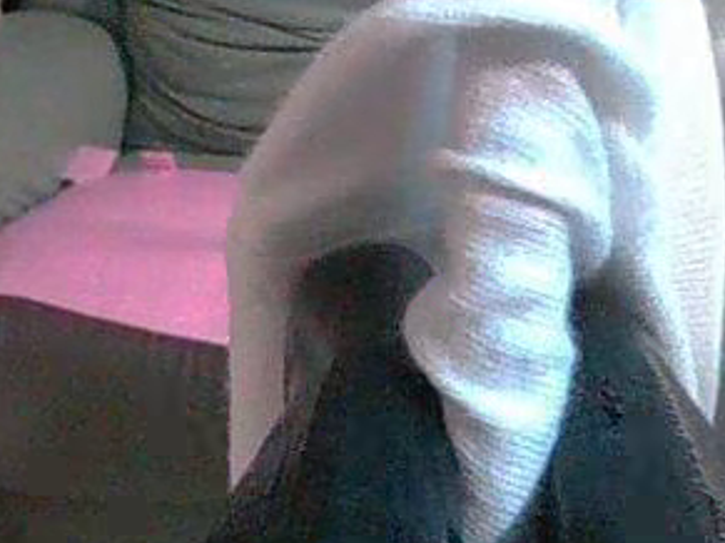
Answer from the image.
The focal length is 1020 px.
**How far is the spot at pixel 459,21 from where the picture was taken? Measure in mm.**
71 mm

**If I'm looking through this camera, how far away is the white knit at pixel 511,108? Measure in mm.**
68 mm

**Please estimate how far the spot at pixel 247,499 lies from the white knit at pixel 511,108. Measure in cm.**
3.1 cm

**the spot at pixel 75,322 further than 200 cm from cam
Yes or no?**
no

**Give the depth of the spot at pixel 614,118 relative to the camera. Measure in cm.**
7.3 cm

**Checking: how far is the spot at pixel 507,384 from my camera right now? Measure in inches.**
2.5 in

